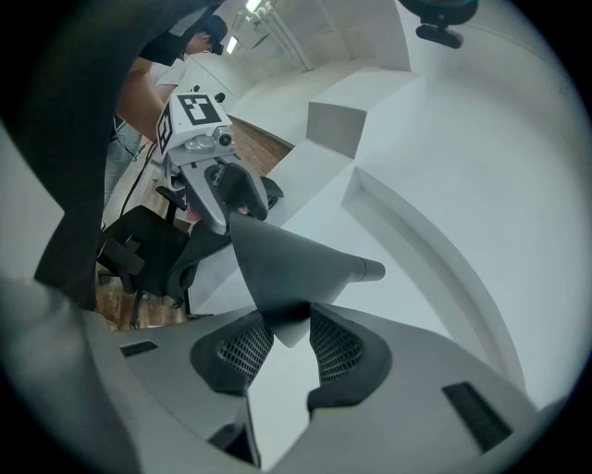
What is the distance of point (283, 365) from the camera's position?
0.540m

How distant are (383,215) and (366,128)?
1.255 feet

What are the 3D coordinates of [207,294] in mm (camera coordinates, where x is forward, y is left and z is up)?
(784, 567, -391)

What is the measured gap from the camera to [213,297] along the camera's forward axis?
2.588 ft

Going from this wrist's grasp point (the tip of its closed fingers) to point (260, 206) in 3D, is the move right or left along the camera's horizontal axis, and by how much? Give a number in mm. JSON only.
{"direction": "left", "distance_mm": 42}

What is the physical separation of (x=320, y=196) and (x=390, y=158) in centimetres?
34.3

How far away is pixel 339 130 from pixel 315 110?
21.4cm

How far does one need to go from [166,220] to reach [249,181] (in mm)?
1095

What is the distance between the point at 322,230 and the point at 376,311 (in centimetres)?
45.7

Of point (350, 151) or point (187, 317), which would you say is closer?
point (350, 151)

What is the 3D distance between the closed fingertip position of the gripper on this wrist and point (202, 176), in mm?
164

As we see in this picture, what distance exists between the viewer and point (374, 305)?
49.7 cm

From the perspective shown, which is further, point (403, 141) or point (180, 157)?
point (403, 141)

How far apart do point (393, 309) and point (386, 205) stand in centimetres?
45.7

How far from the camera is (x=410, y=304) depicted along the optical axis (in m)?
0.426

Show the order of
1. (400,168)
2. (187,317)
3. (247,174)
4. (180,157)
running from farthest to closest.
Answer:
1. (187,317)
2. (400,168)
3. (247,174)
4. (180,157)

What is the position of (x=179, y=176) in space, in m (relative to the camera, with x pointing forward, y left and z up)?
(0.140, 0.146, 0.074)

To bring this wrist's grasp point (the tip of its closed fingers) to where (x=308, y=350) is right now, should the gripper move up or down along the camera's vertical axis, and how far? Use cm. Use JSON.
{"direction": "down", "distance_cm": 48.4}

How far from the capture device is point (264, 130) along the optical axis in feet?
4.327

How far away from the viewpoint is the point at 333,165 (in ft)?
1.907

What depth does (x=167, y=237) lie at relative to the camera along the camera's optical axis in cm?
72.4

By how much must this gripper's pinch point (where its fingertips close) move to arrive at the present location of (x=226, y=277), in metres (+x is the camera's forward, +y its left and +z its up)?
(0.623, 0.383, -0.188)

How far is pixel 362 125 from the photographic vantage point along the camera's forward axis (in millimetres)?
430

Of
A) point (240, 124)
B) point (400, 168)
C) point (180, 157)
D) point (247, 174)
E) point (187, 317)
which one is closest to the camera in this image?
point (180, 157)

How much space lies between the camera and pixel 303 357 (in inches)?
20.85

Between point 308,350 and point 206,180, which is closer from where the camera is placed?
point 206,180

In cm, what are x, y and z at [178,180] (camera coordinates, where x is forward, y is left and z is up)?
(14.7, 15.5, 7.1)
